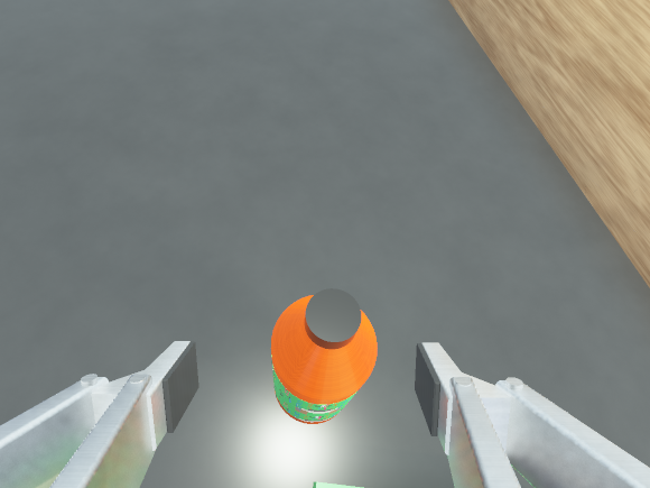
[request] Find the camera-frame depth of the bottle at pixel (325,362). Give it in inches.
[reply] Somewhere near 8.8 in.
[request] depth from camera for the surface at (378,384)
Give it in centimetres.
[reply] 36.3 cm from the camera.
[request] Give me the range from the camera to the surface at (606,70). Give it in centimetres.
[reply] About 58.4 cm.
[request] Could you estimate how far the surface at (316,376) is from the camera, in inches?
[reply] About 9.1 in.
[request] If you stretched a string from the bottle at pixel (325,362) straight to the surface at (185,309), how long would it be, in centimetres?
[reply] Roughly 20.7 cm in a straight line.
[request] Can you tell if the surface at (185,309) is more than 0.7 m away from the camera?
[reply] nope
